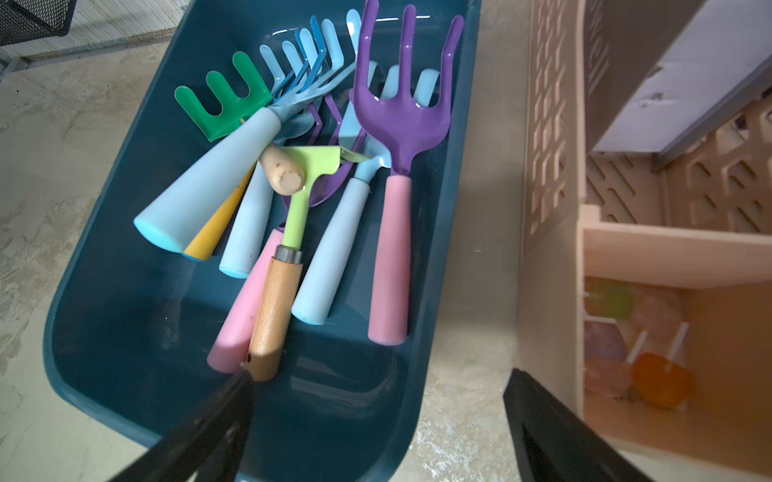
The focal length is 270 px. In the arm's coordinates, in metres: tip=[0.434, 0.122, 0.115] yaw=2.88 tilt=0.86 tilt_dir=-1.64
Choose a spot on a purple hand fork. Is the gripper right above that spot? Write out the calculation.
Purple hand fork: at (403, 108)
Going straight down, the gripper lands at: (395, 386)
Error right in the image ≈ 0.003 m
Error up in the image ≈ 0.172 m
Image right, in the arm's axes = (cos(yaw), sin(yaw)) = (cos(2.88), sin(2.88)) = (-0.966, 0.259)
Image up, in the arm's axes = (-sin(yaw), cos(yaw)) = (-0.259, -0.966)
Move = error right × image right + error up × image up = 0.003 × (-0.966, 0.259) + 0.172 × (-0.259, -0.966) = (-0.047, -0.165) m
Target = tip + move = (0.434, 0.122) + (-0.047, -0.165) = (0.387, -0.043) m
Length of the move = √((-0.047)² + (-0.165)²) = 0.172 m
Lined up (within 0.02 m)? 0.172 ≥ 0.02, so no
